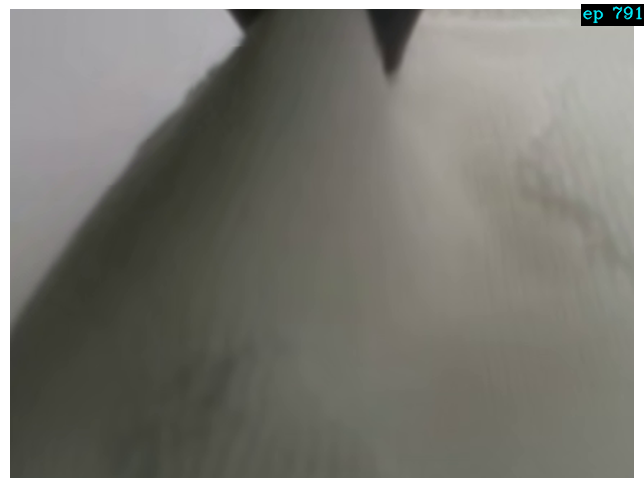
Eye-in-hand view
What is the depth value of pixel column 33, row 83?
141 mm

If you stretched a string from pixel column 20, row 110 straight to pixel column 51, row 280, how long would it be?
29 mm

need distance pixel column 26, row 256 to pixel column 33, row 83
29 mm

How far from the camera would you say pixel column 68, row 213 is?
132 mm

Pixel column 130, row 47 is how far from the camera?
145 mm

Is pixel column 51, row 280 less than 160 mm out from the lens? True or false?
true

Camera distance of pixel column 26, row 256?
129 mm

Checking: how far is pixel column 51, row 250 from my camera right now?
130 mm

